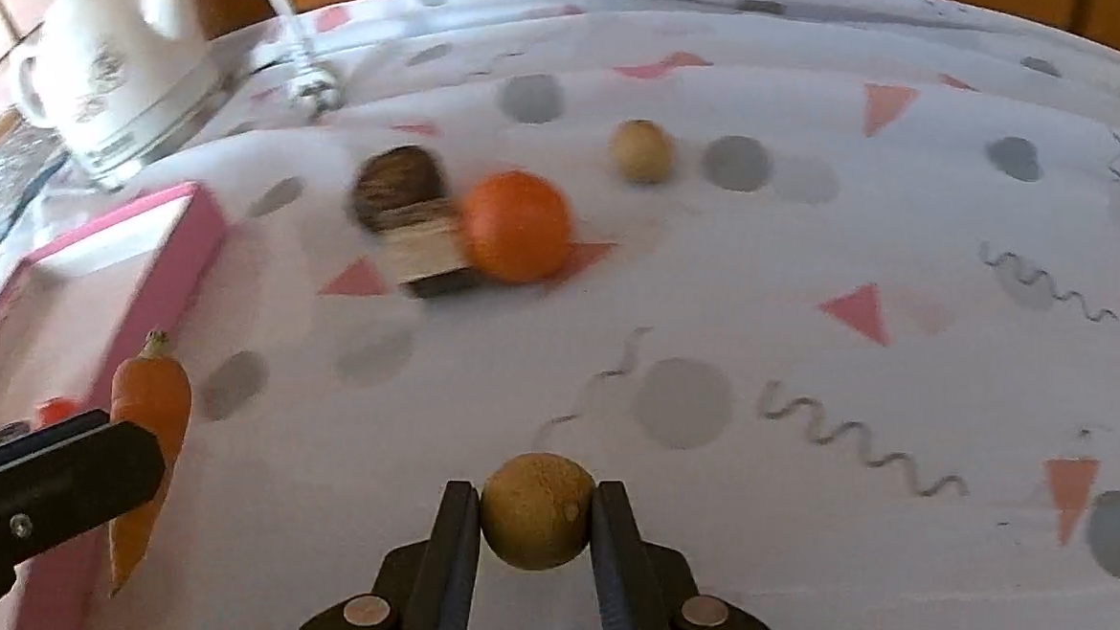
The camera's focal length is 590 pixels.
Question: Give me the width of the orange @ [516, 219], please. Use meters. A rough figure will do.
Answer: 0.04 meters.

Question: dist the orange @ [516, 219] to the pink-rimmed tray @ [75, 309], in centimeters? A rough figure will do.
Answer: 27 centimeters.

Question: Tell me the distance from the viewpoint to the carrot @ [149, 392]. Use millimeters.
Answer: 118 millimeters.

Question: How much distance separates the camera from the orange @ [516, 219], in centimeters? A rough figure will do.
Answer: 19 centimeters.

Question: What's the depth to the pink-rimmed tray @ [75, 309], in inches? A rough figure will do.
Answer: 10 inches.

